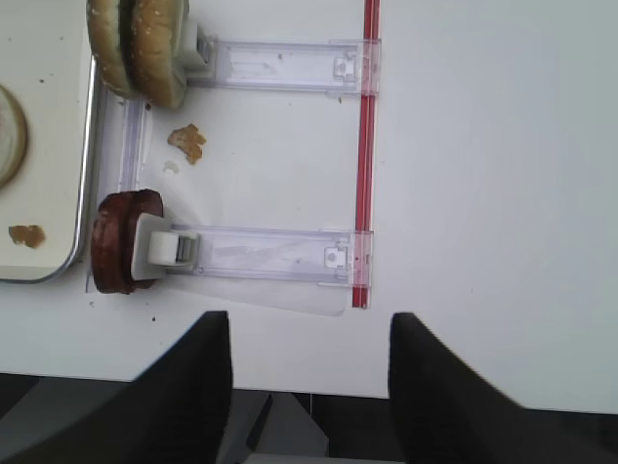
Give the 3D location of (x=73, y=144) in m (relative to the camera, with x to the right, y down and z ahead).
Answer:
(-0.164, -0.061, 0.334)

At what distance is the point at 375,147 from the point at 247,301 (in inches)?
5.37

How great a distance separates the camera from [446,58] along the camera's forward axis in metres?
0.330

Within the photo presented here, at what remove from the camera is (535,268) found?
31.7 centimetres

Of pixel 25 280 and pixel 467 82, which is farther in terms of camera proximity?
pixel 467 82

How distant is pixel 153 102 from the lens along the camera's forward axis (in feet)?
0.974

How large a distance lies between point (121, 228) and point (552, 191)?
0.273 m

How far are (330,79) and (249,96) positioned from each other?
58 mm

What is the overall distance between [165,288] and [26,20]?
21.9 centimetres

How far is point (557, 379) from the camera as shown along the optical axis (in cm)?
31.2

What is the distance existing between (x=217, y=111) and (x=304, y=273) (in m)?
0.128

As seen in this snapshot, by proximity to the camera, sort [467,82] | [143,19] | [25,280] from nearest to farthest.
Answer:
[143,19], [25,280], [467,82]

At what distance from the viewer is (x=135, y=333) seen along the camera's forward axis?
1.064 ft

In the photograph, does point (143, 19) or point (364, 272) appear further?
point (364, 272)

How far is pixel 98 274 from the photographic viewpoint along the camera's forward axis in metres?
0.274

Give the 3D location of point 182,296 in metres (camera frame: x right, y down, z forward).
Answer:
(-0.086, 0.043, 0.325)

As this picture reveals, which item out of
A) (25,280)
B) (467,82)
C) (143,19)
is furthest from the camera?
(467,82)

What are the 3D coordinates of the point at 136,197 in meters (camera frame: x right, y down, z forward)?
(-0.099, -0.020, 0.275)

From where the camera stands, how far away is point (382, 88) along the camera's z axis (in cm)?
33.0

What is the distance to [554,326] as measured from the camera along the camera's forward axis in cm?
31.4

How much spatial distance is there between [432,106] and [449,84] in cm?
2.0

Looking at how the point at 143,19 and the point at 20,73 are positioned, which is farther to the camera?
the point at 20,73

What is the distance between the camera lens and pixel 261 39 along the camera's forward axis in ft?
1.101
